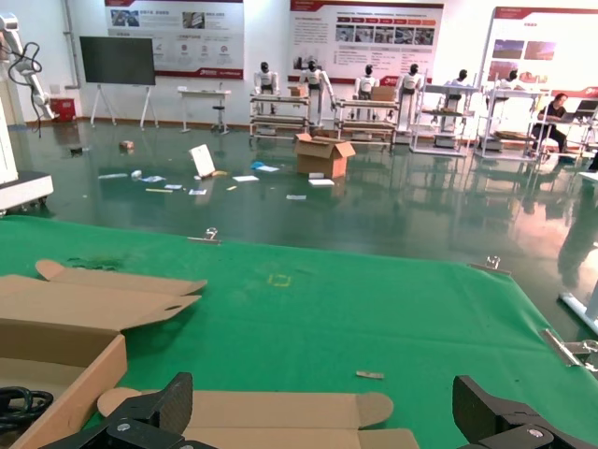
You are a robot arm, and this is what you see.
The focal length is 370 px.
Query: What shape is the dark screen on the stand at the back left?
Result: The dark screen is rectangular.
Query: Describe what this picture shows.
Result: A green-covered table with cardboard boxes and flaps and two black gripper parts is in front, with a large room behind it holding a row of robots, wall posters, a screen on a stand and litter scattered on the floor.
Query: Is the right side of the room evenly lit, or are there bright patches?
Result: There are bright patches on the right, where light washes out part of the wall and reflects off the shiny floor.
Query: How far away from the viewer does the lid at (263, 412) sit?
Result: 0.4 m
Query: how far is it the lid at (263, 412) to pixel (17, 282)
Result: 0.5 m
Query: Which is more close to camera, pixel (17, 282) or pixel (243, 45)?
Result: Pixel (17, 282)
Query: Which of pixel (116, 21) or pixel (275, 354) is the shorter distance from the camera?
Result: Pixel (275, 354)
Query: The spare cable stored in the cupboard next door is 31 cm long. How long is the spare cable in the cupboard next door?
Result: The spare cable is 31 cm long.
